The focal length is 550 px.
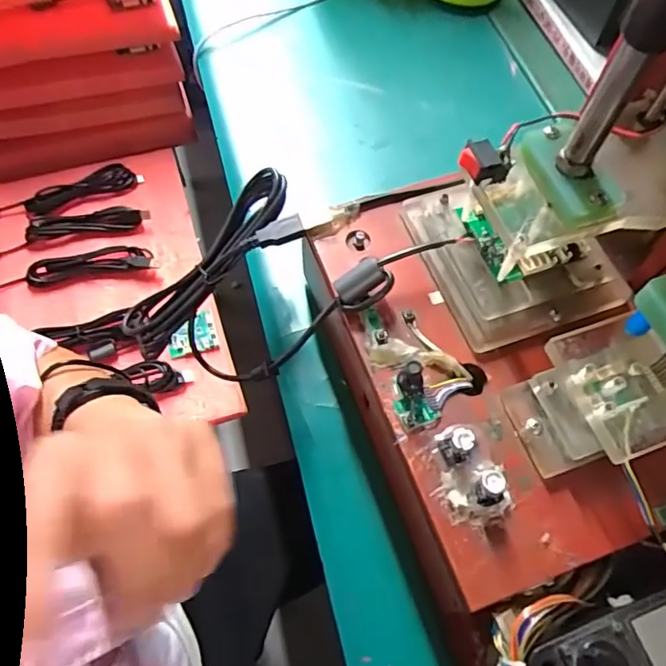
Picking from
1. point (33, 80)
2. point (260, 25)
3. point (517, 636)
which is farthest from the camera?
point (33, 80)

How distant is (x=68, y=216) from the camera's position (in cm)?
74.4

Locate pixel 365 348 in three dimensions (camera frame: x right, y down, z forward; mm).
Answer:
(19, 9, 317)

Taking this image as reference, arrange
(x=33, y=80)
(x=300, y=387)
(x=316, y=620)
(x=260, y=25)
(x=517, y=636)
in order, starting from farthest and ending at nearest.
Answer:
(x=316, y=620) > (x=33, y=80) > (x=260, y=25) > (x=300, y=387) > (x=517, y=636)

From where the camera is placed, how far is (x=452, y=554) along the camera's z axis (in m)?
0.269

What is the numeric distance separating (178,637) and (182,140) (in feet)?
2.240

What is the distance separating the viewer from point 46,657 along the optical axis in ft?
0.837

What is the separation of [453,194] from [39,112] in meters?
0.650

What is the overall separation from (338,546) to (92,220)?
0.589 m

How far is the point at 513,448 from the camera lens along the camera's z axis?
292mm

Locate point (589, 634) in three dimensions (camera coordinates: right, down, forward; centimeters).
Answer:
(12.0, 14.1, 25.5)

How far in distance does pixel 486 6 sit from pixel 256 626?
0.679m

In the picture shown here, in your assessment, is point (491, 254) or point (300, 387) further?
point (300, 387)

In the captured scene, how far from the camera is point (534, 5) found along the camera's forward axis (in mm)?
569

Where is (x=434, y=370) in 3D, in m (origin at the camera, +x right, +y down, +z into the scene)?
(0.058, 0.021, 0.311)

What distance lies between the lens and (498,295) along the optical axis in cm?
30.9

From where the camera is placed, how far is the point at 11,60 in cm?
68.7

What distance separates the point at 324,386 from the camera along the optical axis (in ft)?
1.276

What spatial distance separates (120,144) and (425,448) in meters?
0.723

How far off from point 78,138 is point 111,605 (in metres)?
0.699

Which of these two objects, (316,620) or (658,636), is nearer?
(658,636)

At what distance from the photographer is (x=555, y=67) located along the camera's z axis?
54.9 cm

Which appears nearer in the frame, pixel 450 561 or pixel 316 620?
pixel 450 561
